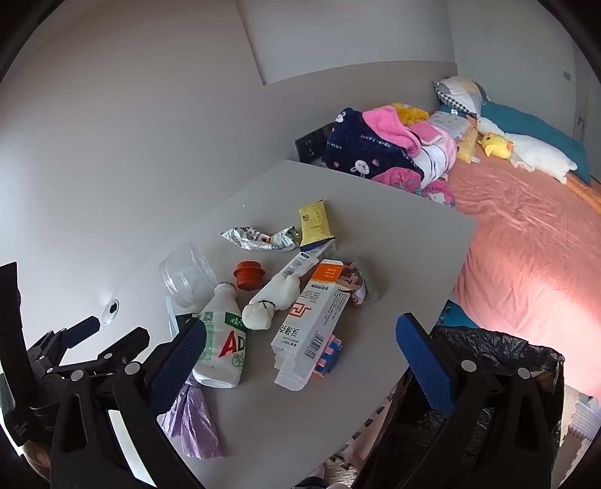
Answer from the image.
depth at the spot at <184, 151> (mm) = 401
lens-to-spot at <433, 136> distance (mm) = 653
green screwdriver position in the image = can't see any green screwdriver
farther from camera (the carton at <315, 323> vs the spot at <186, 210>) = spot at <186, 210>
